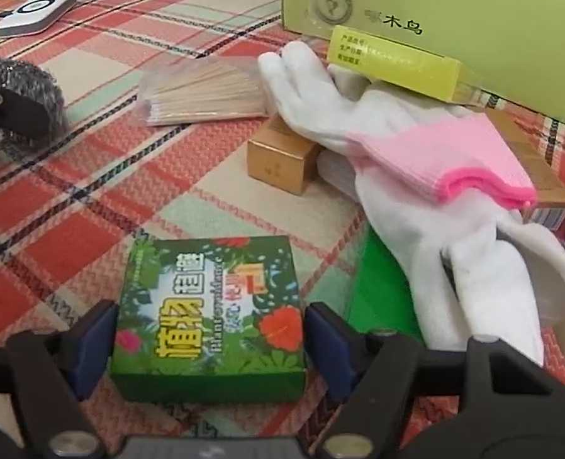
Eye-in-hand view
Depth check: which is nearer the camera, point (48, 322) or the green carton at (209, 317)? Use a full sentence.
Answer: Comparing point (48, 322) with the green carton at (209, 317), the nearer to the camera is the green carton at (209, 317).
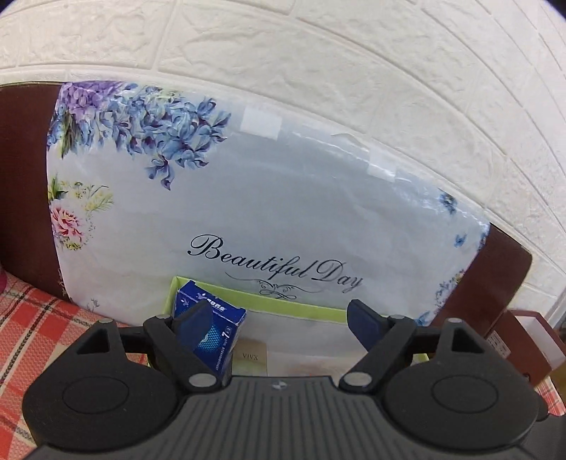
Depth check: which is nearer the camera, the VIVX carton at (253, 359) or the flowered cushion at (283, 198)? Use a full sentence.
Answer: Comparing the VIVX carton at (253, 359) with the flowered cushion at (283, 198), the nearer to the camera is the flowered cushion.
